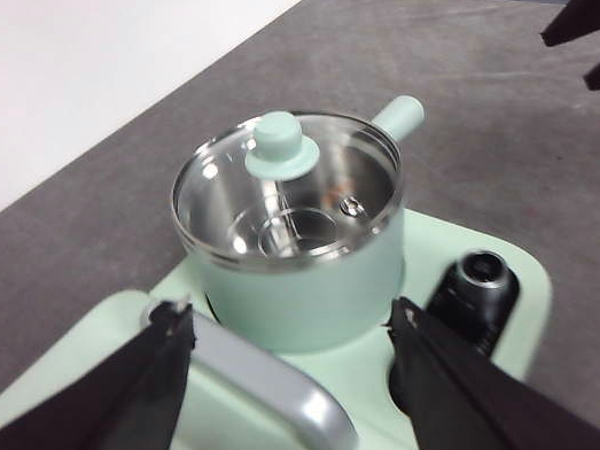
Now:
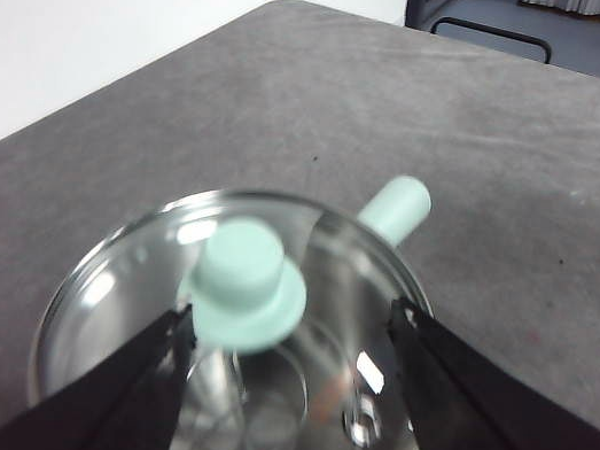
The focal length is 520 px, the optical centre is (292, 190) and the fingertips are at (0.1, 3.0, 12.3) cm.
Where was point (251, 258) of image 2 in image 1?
[281, 128]
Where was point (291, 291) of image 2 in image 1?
[309, 149]
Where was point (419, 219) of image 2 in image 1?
[416, 124]
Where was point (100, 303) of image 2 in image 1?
[212, 179]
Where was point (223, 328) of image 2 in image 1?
[271, 170]
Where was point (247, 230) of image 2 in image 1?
[278, 115]
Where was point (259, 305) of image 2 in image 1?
[290, 157]
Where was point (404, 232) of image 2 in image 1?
[404, 133]
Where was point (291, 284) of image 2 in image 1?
[309, 146]
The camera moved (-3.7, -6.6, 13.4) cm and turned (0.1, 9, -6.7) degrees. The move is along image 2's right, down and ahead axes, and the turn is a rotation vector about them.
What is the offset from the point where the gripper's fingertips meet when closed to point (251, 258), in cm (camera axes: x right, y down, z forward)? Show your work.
Match in image 1: (281, 128)
Lens distortion: small
Without the rotation = (281, 128) rotated by (-0.1, -9, 6.7) degrees = (206, 122)
Shift in y = 122 - 258 = -136 px
Pixels from centre = 122 - 190 = -68 px
Depth = (focal length * move down - pixels from centre * move ahead) / shift = (520 * (-6.6) - (-68) * 13.4) / (-136) = (-3432 - (-911.2)) / (-136) = -2520.8 / (-136) = 18.5 cm
Right of the camera = (x - centre x) * depth / focal length = (251 - 292) * 18.5 / 520 = -1.5 cm
Down from the camera = (y - centre y) * depth / focal length = (258 - 190) * 18.5 / 520 = 2.4 cm
Offset = (right, down, depth) - fingertips = (-1.5, 2.4, 18.5) - (0.1, 3.0, 12.3) = (-1.6, -0.6, 6.2) cm
Between the fingers? no
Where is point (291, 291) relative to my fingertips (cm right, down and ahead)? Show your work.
Match in image 1: (309, 149)
Lens distortion: small
Without the rotation = (309, 149) rotated by (-0.1, -9, 6.7) degrees = (232, 147)
Shift in y = 147 - 291 = -144 px
Pixels from centre = 147 - 190 = -43 px
Depth = (focal length * move down - pixels from centre * move ahead) / shift = (520 * (-6.6) - (-43) * 13.4) / (-144) = (-3432 - (-576.2)) / (-144) = -2855.8 / (-144) = 19.8 cm
Right of the camera = (x - centre x) * depth / focal length = (291 - 292) * 19.8 / 520 = 0.0 cm
Down from the camera = (y - centre y) * depth / focal length = (291 - 190) * 19.8 / 520 = 3.8 cm
Offset = (right, down, depth) - fingertips = (0.0, 3.8, 19.8) - (0.1, 3.0, 12.3) = (-0.1, 0.8, 7.5) cm
Between the fingers? no
